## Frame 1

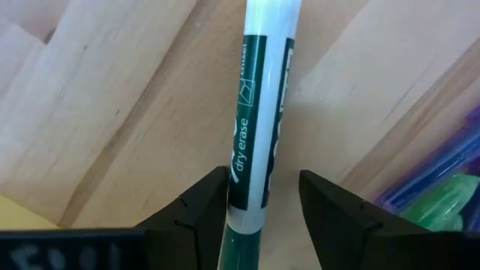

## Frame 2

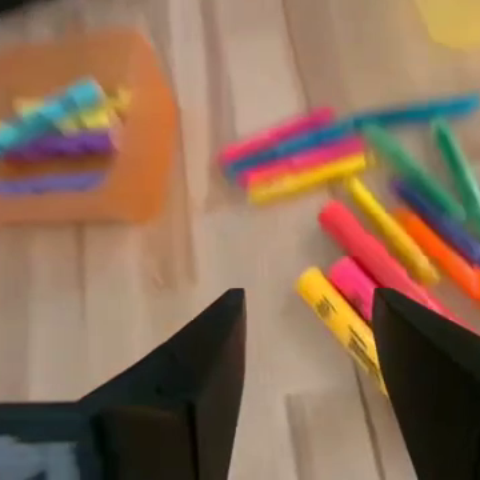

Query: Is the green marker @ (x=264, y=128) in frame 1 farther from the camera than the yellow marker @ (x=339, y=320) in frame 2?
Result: no
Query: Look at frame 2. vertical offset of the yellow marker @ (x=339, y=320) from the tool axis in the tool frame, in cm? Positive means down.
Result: 7
